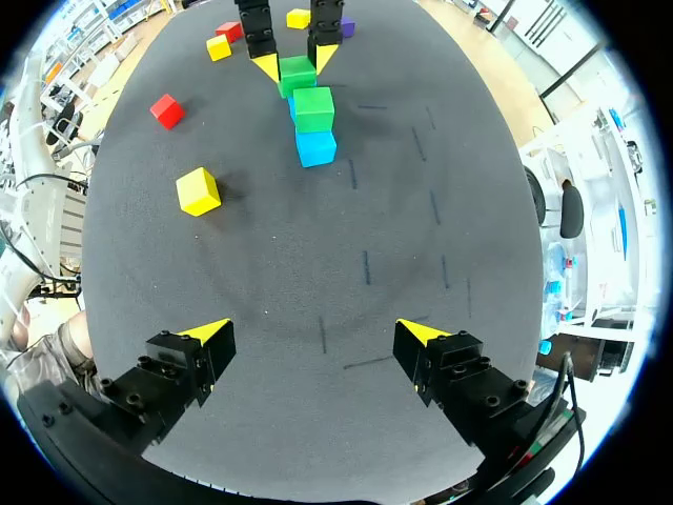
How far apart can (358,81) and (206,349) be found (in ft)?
0.982

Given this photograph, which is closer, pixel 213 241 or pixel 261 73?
pixel 213 241

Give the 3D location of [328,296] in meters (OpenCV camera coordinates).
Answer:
(0.005, 0.044, 0.191)

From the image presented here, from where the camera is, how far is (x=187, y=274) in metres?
0.185

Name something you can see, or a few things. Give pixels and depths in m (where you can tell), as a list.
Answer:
- blue cube (317, 147): 0.176 m
- purple cube (346, 27)

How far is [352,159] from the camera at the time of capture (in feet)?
0.674

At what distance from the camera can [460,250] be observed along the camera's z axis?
0.202 m

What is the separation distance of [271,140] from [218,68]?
0.173 m

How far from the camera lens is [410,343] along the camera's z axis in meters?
0.085

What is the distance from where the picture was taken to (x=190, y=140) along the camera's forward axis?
20.0 centimetres

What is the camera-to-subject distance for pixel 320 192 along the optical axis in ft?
0.656

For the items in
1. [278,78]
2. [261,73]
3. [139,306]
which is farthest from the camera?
[261,73]

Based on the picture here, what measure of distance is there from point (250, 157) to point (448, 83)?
30.9 centimetres

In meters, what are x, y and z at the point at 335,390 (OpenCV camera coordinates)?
(0.013, 0.140, 0.181)

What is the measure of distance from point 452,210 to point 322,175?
142mm

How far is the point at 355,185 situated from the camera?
20.3cm

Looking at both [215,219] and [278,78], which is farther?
[215,219]

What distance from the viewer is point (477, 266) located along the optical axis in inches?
7.93
